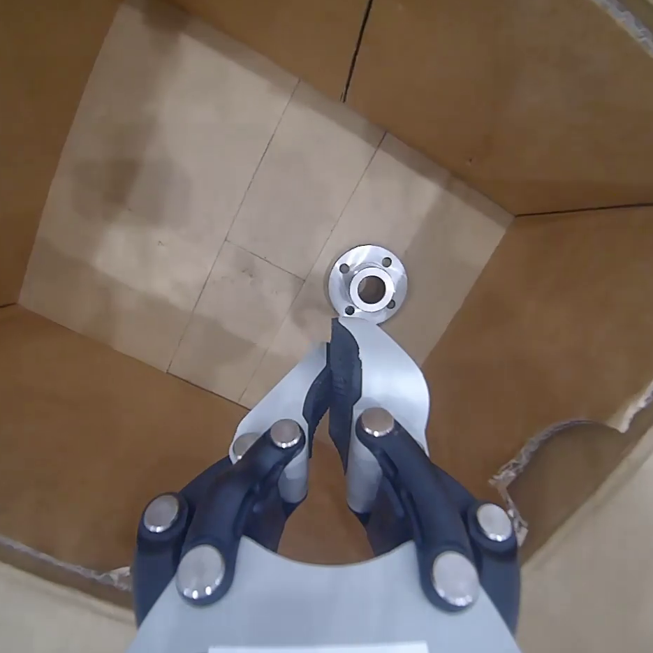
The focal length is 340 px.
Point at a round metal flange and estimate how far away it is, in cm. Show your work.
Position in the image: (367, 281)
Endpoints: (329, 274), (406, 291)
Size in pixels = √((406 - 329)² + (291 - 274)²) = 79 px
Real size ≈ 5.6 cm
Depth = focal length × real size / size in pixels = 340 × 5.6 / 79 = 24.1 cm
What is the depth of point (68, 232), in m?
0.22
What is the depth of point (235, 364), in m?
0.25
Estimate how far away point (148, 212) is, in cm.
21.7
